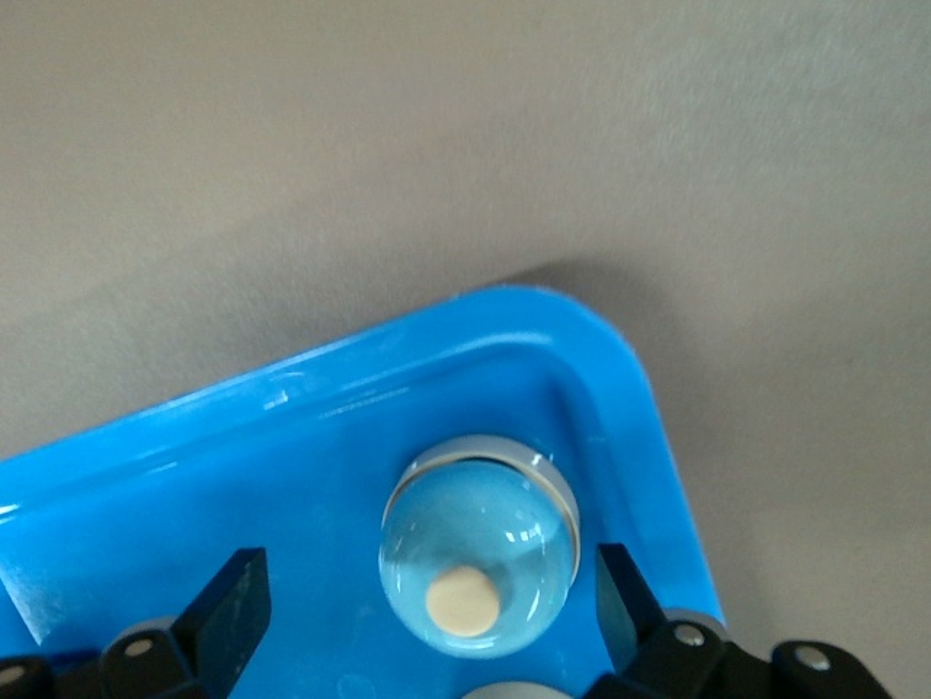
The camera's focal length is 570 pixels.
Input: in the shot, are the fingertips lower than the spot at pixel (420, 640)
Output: no
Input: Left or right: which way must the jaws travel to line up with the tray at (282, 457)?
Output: left
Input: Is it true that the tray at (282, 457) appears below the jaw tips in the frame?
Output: no
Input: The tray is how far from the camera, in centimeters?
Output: 19.8
